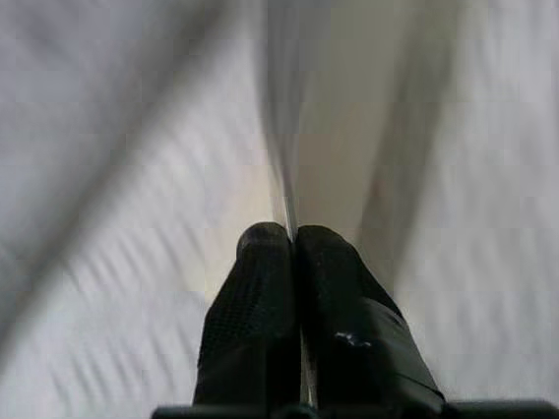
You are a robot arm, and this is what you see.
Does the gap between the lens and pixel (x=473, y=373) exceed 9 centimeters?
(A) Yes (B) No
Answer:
(A) Yes
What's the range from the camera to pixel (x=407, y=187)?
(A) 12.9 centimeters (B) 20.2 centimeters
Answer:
(B) 20.2 centimeters
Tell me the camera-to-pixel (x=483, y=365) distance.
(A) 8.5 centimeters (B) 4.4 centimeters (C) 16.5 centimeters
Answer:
(C) 16.5 centimeters
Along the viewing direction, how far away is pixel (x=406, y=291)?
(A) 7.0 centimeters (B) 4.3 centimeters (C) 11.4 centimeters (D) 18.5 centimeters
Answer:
(D) 18.5 centimeters
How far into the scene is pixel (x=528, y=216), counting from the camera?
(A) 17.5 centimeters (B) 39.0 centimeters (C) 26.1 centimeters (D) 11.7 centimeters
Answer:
(A) 17.5 centimeters
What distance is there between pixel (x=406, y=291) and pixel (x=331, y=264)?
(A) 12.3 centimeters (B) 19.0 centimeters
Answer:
(A) 12.3 centimeters
